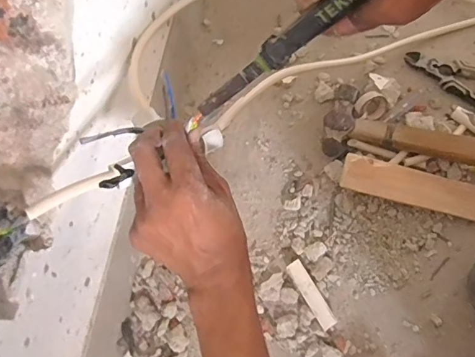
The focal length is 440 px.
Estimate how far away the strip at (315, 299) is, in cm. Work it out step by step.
Opposite edges: (291, 263), (333, 328)
True size ~ 9.5 cm
Size in the image = sqrt((333 - 291)**2 + (328 - 263)**2) = 77 px
Distance = focal length * true size / size in the image = 440 * 9.5 / 77 = 54.3 cm
